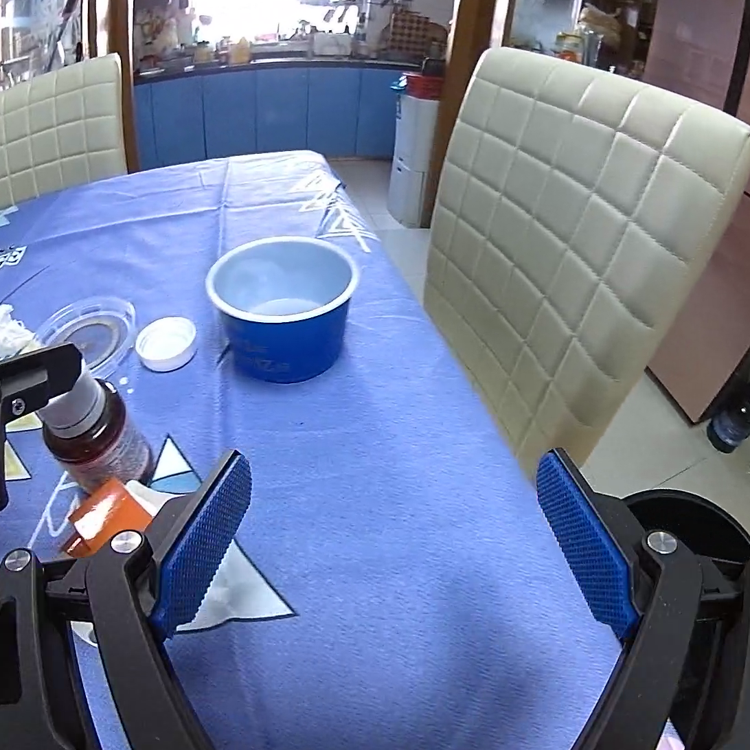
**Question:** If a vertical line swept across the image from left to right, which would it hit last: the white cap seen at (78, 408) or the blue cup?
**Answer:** the blue cup

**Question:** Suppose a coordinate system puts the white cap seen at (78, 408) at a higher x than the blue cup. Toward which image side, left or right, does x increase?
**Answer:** left

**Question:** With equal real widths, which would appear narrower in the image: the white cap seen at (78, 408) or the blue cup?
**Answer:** the blue cup

